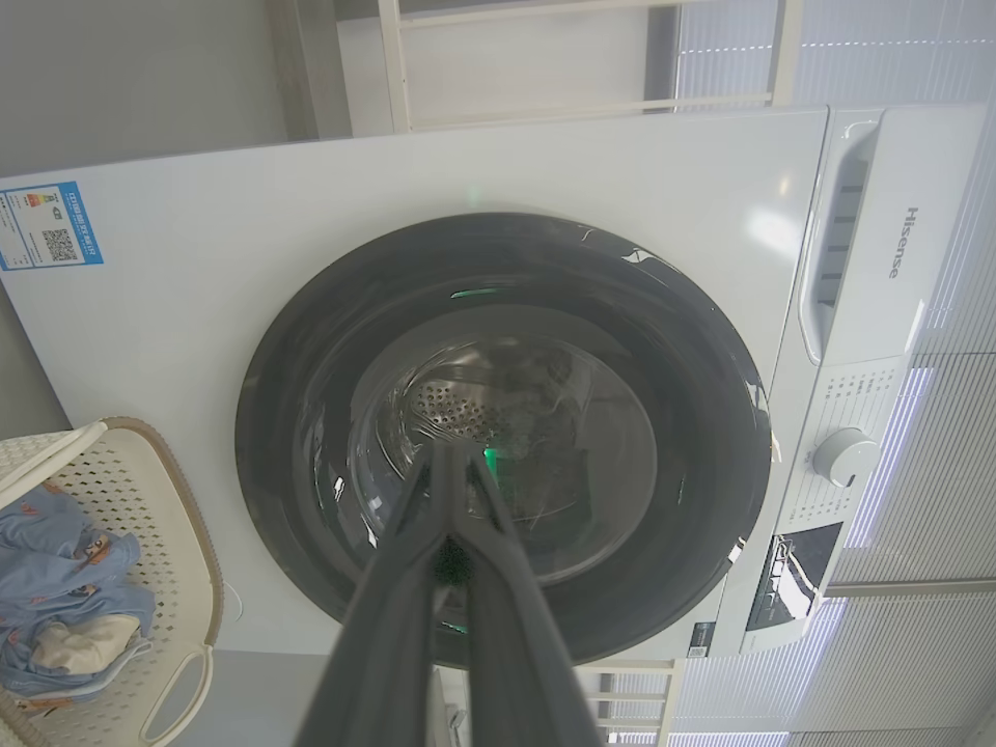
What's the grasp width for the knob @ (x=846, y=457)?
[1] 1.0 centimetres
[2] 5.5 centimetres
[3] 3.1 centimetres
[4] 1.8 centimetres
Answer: 2
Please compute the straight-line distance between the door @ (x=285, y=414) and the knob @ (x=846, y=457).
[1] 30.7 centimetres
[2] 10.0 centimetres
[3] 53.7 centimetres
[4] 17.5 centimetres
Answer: 3
